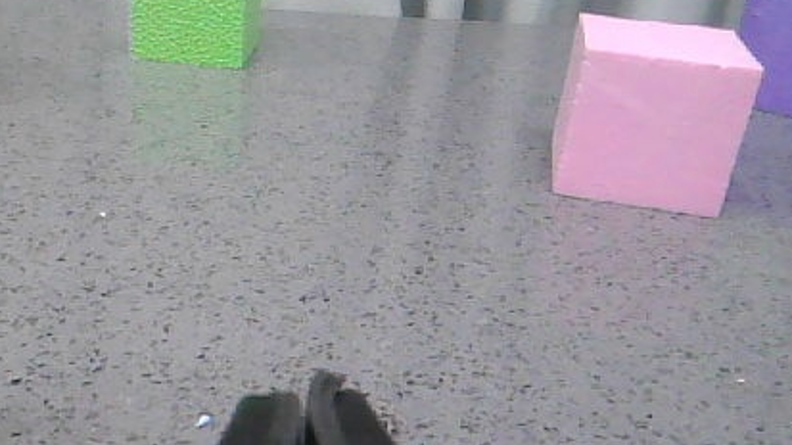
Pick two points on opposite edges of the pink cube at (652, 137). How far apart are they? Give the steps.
Physical size ≈ 7.5 cm
Edge pixels: (642, 206), (670, 24)
Apparent size = √((670 - 642)² + (206 - 24)²) = 184 px
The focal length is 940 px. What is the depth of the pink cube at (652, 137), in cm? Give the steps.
Distance = focal length × physical size / apparent size = 940 × 7.5 / 184 = 38.3 cm
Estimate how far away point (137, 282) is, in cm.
29.0
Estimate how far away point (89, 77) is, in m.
0.464
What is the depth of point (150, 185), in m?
0.355
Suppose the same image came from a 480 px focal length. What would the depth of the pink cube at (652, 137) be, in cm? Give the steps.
Distance = focal length × physical size / apparent size = 480 × 7.5 / 184 = 19.6 cm
